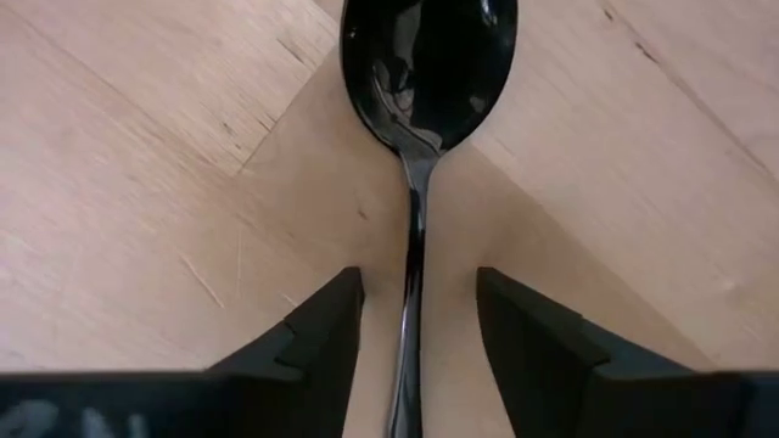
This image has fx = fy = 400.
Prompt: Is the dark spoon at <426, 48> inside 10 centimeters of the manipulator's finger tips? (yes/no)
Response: yes

